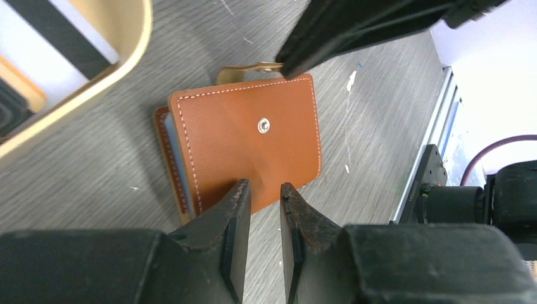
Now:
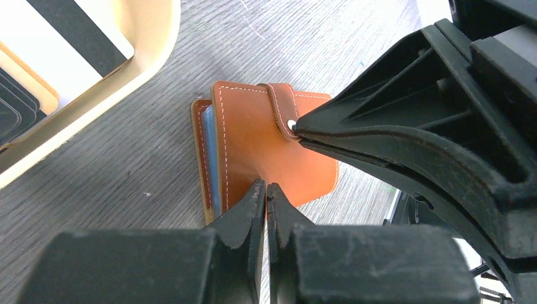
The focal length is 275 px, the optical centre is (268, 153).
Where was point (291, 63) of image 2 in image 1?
hidden
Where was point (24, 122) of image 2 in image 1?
[14, 120]
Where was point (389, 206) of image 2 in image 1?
[394, 207]
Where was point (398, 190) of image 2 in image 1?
[404, 192]
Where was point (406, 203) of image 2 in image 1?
[413, 205]
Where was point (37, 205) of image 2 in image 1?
[31, 196]
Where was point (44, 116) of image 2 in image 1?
[32, 114]
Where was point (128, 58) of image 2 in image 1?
[112, 63]
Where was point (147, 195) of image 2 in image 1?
[135, 189]
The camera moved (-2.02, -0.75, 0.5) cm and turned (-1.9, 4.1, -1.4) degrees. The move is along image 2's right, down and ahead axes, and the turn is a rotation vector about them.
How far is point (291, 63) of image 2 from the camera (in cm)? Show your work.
Same point in image 1: hidden, so can't triangulate
Estimated depth ≈ 20.4 cm
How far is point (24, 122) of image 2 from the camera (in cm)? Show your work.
Same point in image 1: (14, 120)
Lens distortion: small
Corrected for the turn = (14, 120) rotated by (1.9, -4.1, 1.4) degrees = (-26, 101)
Parallax in x = -26 - 24 = -50 px
Pixels from centre = -26 - 268 = -294 px
Depth = (focal length * move right - pixels from centre * move ahead) / parallax = (275 * (-2.02) - (-294) * 0.5) / (-50) = (-555.5 - (-147)) / (-50) = -408.5 / (-50) = 8.2 cm
